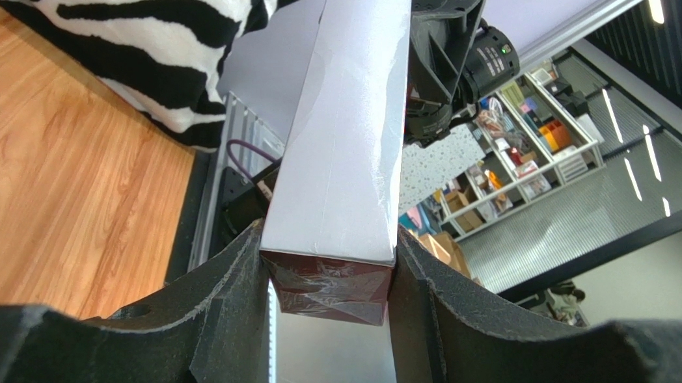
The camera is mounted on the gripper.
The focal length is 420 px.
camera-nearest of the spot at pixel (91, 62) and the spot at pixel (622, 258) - The spot at pixel (91, 62)
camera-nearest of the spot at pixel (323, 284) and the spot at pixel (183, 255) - The spot at pixel (323, 284)
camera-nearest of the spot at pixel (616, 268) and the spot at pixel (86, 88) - The spot at pixel (86, 88)
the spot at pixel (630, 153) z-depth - 407.9 centimetres
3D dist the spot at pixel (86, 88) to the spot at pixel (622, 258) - 456.1 centimetres
